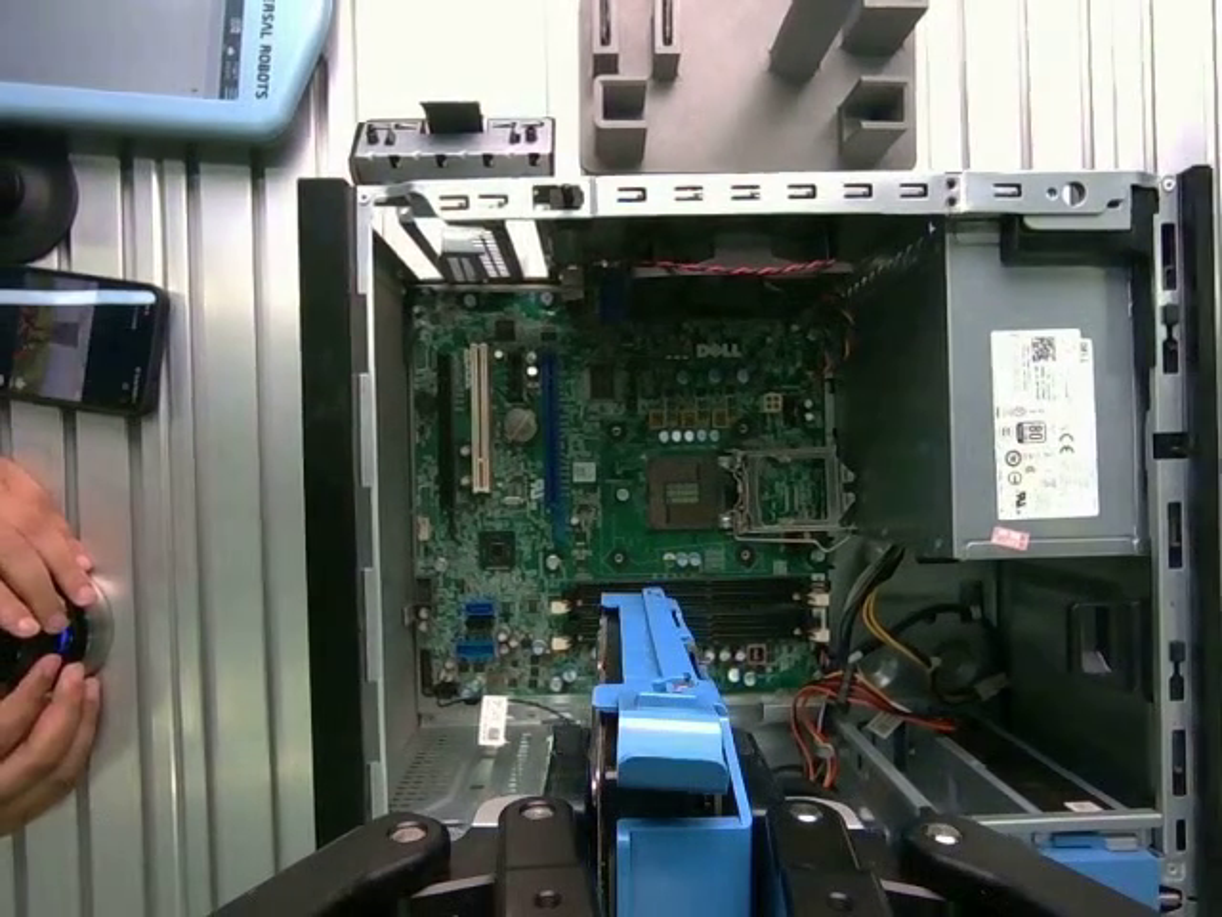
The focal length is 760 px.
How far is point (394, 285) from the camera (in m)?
0.400
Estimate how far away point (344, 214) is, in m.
0.288
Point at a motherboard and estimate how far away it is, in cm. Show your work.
Position in the image: (596, 453)
Endpoints: (414, 494), (840, 491)
Apparent size = sqrt((840 - 414)^2 + (494 - 491)^2) = 426 px
Real size: about 24.7 cm
Distance = focal length * real size / apparent size = 760 * 24.7 / 426 = 44.1 cm
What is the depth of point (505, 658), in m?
0.445
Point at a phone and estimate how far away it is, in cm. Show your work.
Position in the image: (83, 339)
Endpoints: (70, 408), (86, 275)
Apparent size = sqrt((86 - 70)^2 + (408 - 275)^2) = 134 px
Real size: about 8.0 cm
Distance = focal length * real size / apparent size = 760 * 8.0 / 134 = 45.4 cm
